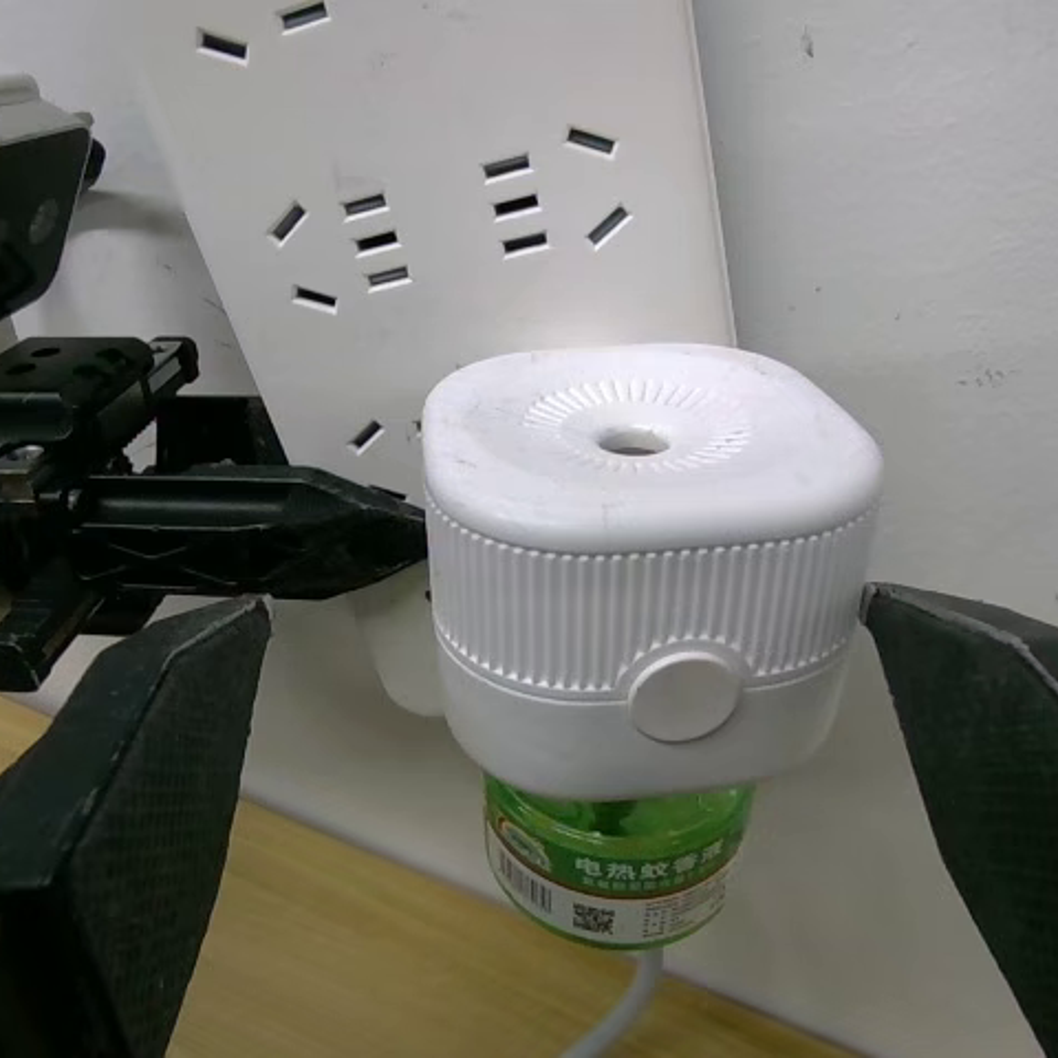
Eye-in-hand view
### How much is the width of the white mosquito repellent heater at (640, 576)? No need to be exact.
It's about 51 millimetres across.

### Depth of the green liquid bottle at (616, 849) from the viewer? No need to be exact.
125 millimetres.

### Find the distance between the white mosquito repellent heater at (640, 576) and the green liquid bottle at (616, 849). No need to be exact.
It's about 54 millimetres.

